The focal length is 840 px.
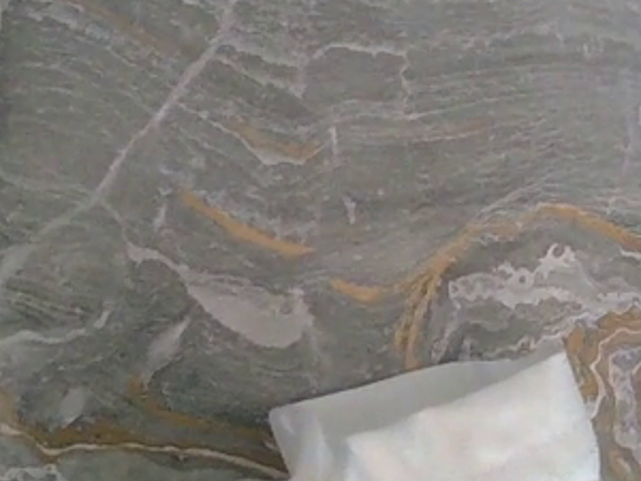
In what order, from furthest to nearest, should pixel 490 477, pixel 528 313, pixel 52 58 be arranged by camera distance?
pixel 528 313 > pixel 52 58 > pixel 490 477

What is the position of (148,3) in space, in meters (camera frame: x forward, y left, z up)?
(0.185, 0.038, 0.052)

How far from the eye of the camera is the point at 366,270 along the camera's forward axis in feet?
0.62

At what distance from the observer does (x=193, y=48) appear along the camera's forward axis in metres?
0.19

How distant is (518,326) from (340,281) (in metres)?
0.04

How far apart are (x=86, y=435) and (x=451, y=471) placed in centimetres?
7.5

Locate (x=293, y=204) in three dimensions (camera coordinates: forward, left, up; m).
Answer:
(0.188, 0.006, 0.008)

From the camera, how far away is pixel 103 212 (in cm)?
17.7

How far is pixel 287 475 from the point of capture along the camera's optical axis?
0.595 feet

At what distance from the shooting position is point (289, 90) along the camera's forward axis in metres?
0.19

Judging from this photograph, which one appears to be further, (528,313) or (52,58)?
(528,313)

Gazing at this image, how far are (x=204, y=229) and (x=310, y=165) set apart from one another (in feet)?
0.09

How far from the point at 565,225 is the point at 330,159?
0.06 m

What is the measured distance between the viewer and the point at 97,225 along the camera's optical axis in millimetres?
177

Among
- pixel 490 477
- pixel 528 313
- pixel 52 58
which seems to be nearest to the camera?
pixel 490 477

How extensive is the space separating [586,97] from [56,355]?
0.456 ft

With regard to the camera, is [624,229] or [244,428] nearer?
[244,428]

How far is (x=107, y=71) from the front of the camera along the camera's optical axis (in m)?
0.18

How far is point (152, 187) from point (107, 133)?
0.01m

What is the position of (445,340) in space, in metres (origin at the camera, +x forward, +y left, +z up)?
(0.193, -0.028, -0.023)

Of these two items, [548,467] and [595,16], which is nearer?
[548,467]

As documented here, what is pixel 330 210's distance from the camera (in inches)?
7.47

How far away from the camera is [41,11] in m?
0.18
